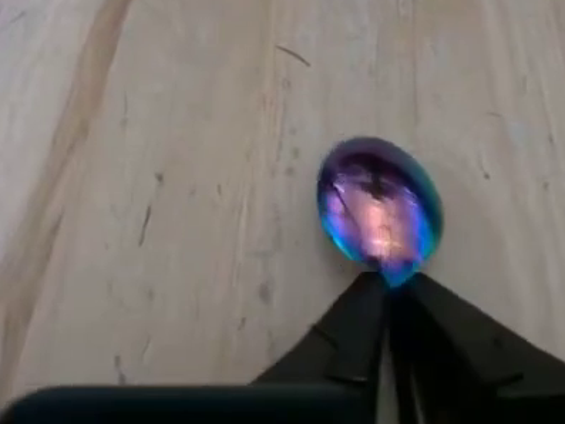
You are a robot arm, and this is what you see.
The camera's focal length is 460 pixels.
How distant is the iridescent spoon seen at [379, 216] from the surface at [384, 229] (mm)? ~3 mm
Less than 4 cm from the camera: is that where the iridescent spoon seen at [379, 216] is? nope
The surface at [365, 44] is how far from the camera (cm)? ~11.7 cm
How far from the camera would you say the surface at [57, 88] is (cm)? ~11.8 cm
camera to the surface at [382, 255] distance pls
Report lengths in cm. ~9.1 cm
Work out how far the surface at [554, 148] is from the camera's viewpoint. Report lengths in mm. ~101 mm
